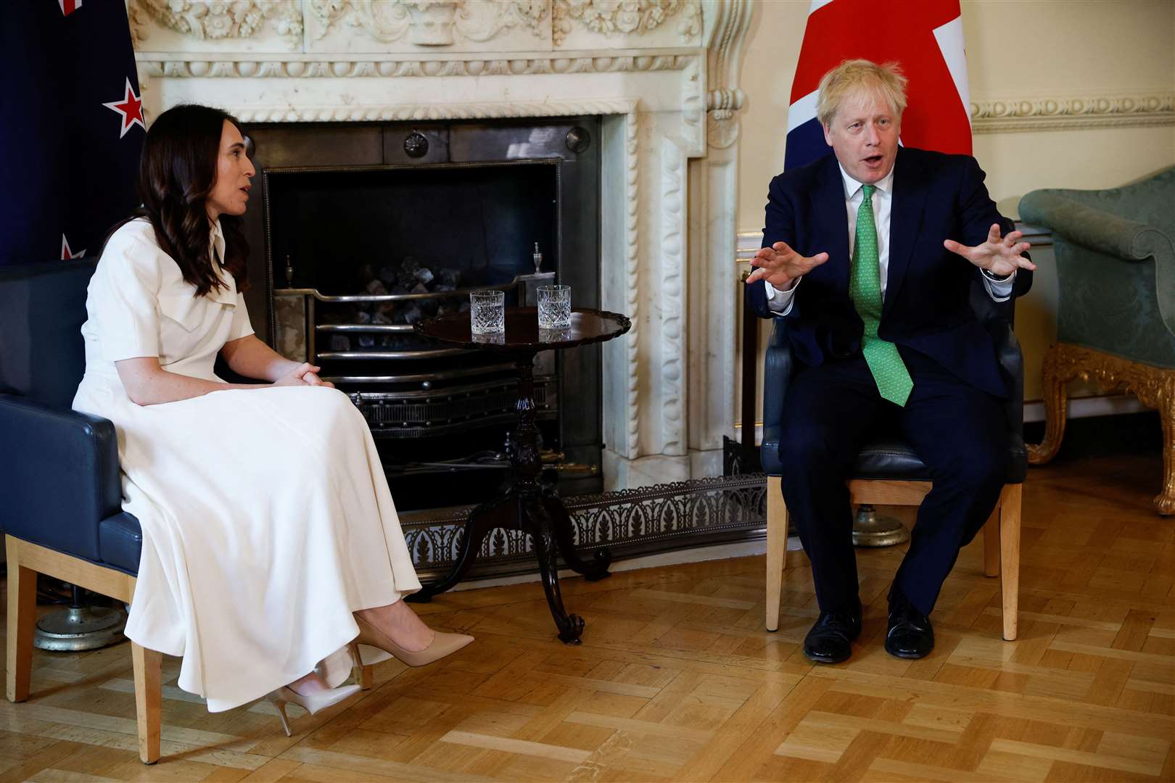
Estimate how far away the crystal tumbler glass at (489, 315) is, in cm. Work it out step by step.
Edges: (487, 289), (487, 335)
Physical span ≈ 10.1 cm
Apparent span = 335 − 289 = 46 px
Focal length ≈ 1280 px
Depth = focal length × physical span / apparent span = 1280 × 10.1 / 46 = 281.0 cm
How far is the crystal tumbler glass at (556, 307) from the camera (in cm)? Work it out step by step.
Edges: (554, 284), (554, 330)
Physical span ≈ 10.2 cm
Apparent span = 330 − 284 = 46 px
Depth = focal length × physical span / apparent span = 1280 × 10.2 / 46 = 283.8 cm
